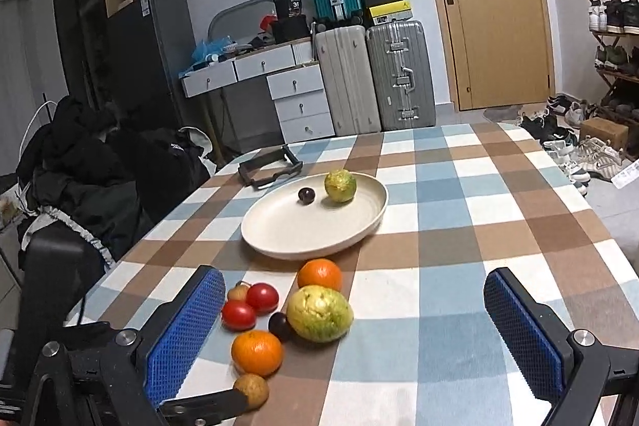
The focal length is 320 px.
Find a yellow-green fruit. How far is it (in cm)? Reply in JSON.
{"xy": [341, 184], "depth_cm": 42.1}
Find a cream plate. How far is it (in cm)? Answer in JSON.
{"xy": [281, 228], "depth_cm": 41.9}
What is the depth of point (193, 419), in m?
0.112
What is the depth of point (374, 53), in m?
1.773
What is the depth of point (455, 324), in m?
0.231
